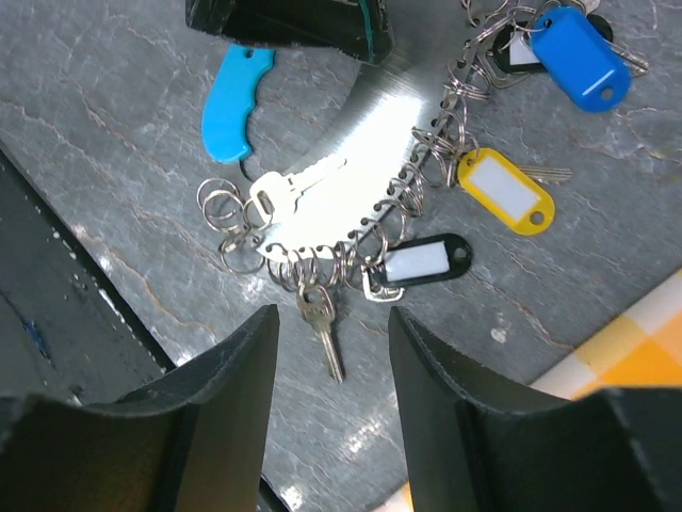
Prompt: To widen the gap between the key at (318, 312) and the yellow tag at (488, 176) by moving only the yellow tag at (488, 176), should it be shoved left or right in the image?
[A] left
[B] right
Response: [B] right

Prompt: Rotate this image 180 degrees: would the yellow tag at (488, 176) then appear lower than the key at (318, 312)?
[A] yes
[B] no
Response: [A] yes

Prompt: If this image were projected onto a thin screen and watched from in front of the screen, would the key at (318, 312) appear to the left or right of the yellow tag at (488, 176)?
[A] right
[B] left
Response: [B] left

